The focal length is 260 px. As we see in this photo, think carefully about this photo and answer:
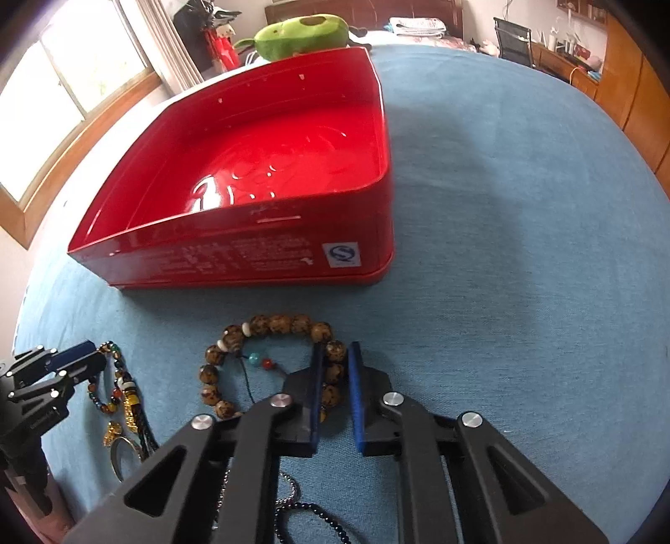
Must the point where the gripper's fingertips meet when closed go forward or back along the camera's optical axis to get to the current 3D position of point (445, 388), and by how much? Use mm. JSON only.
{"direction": "back", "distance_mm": 21}

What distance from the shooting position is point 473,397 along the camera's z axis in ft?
0.340

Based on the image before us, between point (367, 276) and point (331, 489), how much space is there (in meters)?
0.110

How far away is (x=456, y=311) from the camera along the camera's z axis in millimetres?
123

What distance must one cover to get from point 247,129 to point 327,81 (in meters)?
0.105

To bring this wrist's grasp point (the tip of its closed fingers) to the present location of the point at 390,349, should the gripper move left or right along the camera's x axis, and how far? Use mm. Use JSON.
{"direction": "right", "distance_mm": 26}

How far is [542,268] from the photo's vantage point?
0.122 m

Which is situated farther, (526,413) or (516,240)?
(516,240)

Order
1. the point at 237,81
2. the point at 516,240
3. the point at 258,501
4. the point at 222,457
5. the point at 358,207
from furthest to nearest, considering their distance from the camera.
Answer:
the point at 237,81
the point at 516,240
the point at 358,207
the point at 222,457
the point at 258,501

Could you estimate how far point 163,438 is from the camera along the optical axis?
0.116 m

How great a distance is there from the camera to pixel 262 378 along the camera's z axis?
4.94 inches

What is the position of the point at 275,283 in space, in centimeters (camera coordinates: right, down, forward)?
(-3.2, -0.1, 13.8)

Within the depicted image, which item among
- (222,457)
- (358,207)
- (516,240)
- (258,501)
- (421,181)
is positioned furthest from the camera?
(421,181)

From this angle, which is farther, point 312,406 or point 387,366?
point 387,366

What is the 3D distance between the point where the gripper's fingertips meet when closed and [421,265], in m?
0.068

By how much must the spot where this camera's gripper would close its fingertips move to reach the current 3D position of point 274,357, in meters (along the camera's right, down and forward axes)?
(-0.033, 0.001, 0.000)

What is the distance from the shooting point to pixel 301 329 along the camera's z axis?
0.127 metres

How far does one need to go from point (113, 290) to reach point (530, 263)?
336 millimetres

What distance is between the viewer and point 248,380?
12.6 cm

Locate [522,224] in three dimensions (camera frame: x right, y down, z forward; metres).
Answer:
(0.126, -0.041, 0.136)

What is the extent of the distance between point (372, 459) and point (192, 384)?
0.109 meters

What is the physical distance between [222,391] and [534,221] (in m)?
0.227

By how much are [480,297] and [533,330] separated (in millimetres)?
39

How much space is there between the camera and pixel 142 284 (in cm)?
15.4

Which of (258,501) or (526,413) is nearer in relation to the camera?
(258,501)

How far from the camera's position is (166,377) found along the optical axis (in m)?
0.134

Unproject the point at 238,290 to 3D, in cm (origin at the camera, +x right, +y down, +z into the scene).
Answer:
(-5.9, 0.3, 15.0)
